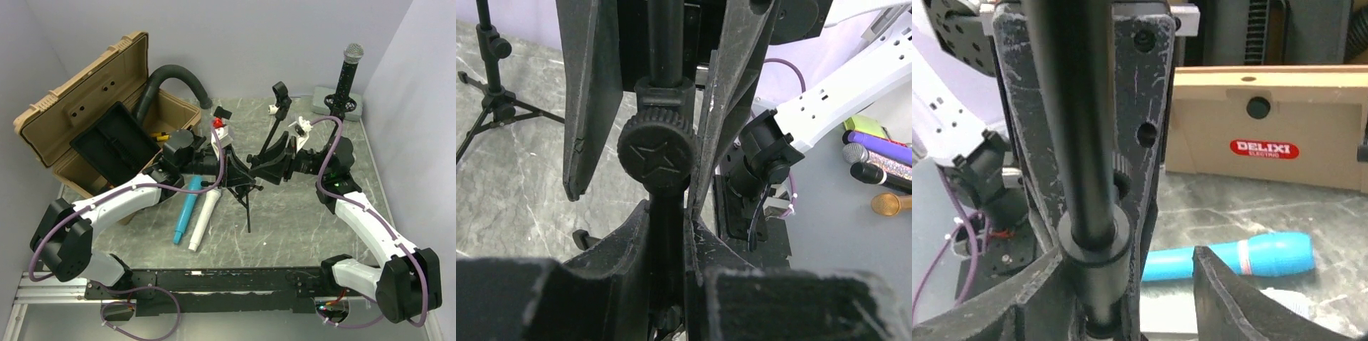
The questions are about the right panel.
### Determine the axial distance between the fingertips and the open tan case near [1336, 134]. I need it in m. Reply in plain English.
Approx. 0.240 m.

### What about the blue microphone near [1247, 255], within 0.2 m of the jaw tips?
no

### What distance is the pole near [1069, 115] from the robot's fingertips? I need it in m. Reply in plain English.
Something like 0.087 m.

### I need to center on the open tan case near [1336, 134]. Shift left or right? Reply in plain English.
That's right.

